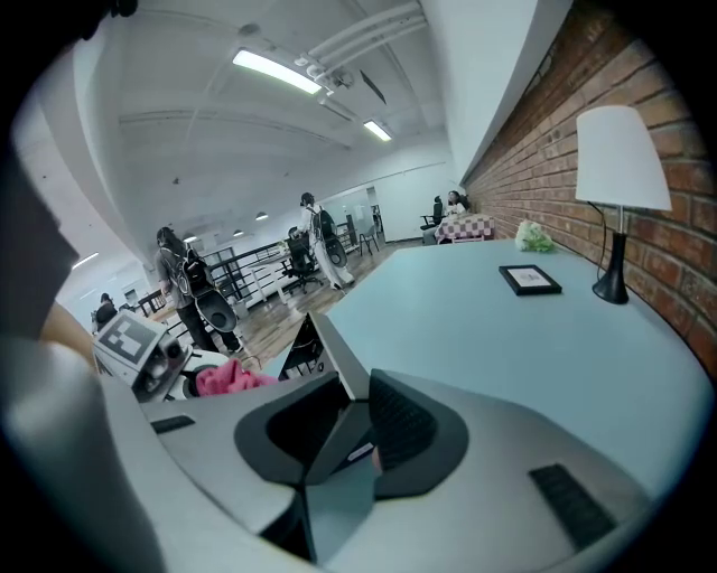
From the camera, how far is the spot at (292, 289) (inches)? About 135.3 inches.
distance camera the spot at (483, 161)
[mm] Maybe 1337 millimeters.
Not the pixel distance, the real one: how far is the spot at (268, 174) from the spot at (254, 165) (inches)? About 24.3 inches apart.
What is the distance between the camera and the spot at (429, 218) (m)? Approximately 4.126 meters.
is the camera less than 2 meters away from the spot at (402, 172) No
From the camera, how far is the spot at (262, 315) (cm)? The camera is 262.2 centimeters from the spot at (262, 315).
